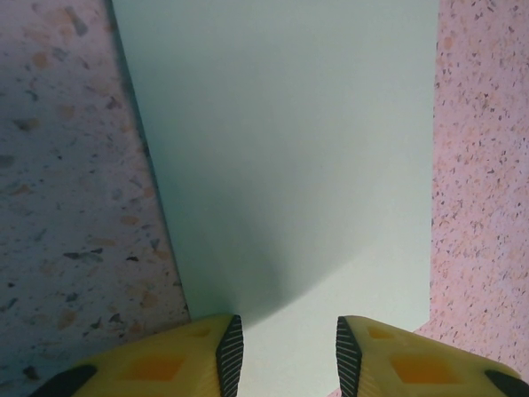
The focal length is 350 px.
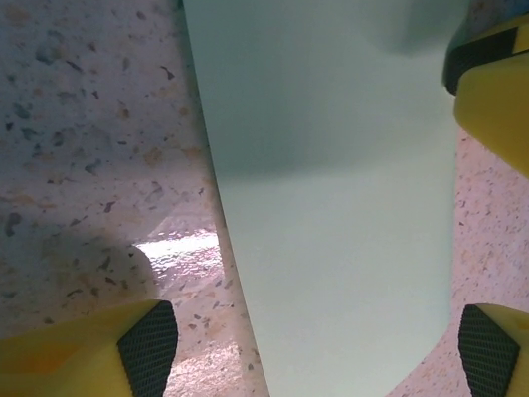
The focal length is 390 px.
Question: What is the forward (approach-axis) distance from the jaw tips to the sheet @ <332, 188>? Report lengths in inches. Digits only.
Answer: 1.6

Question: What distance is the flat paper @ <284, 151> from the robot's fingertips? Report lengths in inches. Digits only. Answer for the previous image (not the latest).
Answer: 1.9

